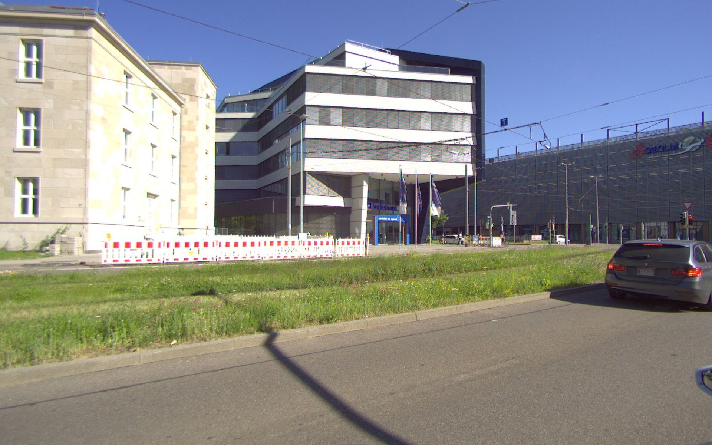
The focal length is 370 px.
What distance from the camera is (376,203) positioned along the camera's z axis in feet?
156

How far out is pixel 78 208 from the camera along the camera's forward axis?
63.1 feet

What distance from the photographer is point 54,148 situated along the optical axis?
19166mm

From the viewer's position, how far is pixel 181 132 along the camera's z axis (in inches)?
1243

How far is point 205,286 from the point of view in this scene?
327 inches

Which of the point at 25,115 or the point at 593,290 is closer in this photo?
the point at 593,290

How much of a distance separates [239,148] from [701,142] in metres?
89.6

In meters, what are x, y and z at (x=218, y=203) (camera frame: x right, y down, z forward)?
(-20.11, -3.00, 52.58)

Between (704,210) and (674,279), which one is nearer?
(674,279)

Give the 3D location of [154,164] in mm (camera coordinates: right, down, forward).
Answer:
(-15169, -4312, 27113)

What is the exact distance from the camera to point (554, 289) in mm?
8841

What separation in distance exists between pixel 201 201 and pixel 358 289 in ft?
96.4

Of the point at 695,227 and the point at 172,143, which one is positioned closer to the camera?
the point at 172,143

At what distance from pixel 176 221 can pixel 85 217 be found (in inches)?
466

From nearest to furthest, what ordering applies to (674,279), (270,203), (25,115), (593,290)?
(674,279)
(593,290)
(25,115)
(270,203)

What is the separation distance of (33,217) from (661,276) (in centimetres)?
2559

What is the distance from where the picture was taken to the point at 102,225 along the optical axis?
20671mm

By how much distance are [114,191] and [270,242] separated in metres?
10.9

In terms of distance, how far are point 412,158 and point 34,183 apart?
34.4 meters

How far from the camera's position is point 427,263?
1348cm

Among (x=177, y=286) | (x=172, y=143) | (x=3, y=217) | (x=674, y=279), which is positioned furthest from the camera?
(x=172, y=143)

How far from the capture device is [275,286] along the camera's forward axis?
8.40m

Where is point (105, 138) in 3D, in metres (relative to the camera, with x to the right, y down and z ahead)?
(-14.51, -4.76, 20.93)
